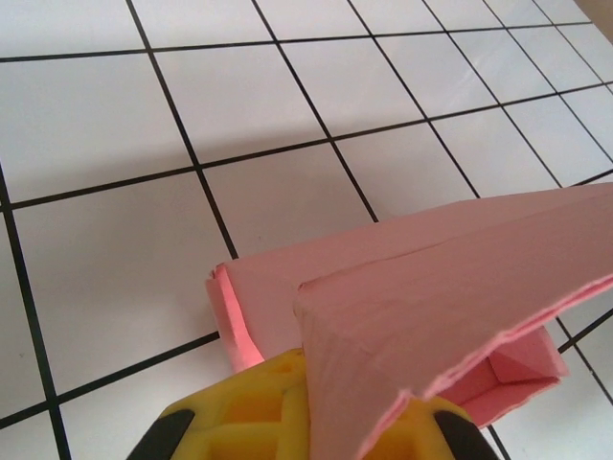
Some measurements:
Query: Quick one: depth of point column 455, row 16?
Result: 41.3 centimetres
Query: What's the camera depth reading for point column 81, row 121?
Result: 22.4 centimetres
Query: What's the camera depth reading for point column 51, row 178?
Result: 20.4 centimetres
